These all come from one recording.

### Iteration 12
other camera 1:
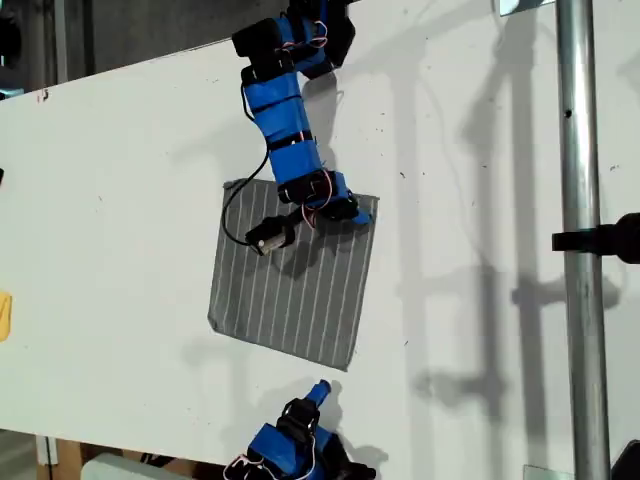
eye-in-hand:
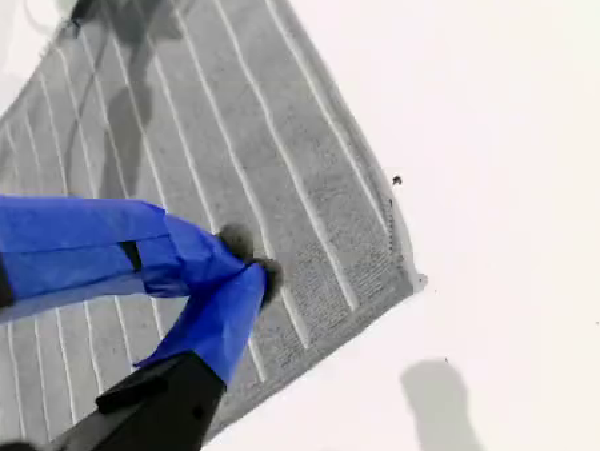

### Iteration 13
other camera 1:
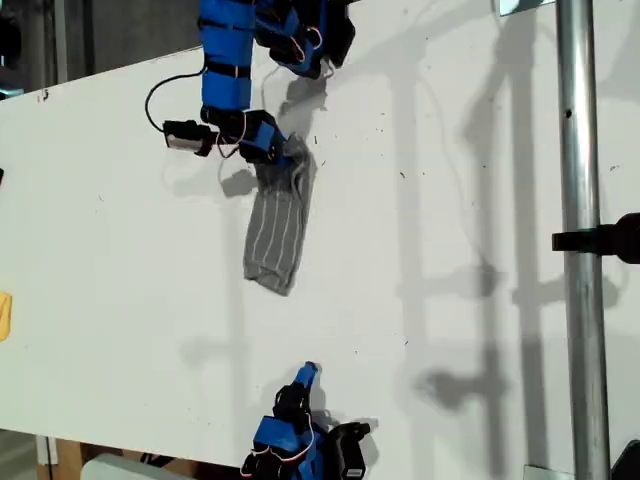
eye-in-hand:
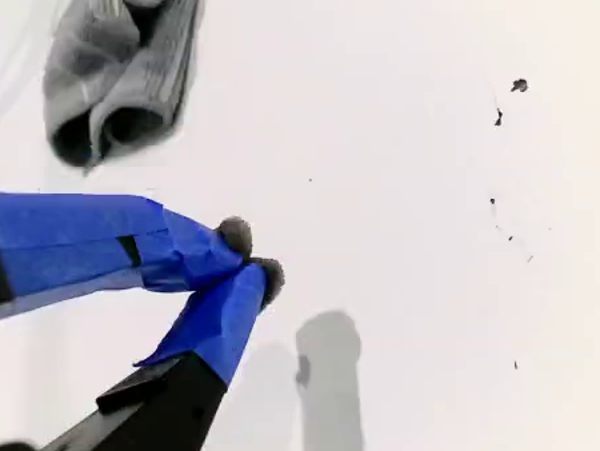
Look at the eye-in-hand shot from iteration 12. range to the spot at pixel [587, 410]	14.7 cm
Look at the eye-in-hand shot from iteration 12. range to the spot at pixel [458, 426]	16.5 cm
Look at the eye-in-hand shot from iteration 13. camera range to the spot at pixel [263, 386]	16.9 cm
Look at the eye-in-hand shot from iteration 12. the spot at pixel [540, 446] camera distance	15.2 cm
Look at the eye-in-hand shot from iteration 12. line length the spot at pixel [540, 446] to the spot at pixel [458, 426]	2.1 cm
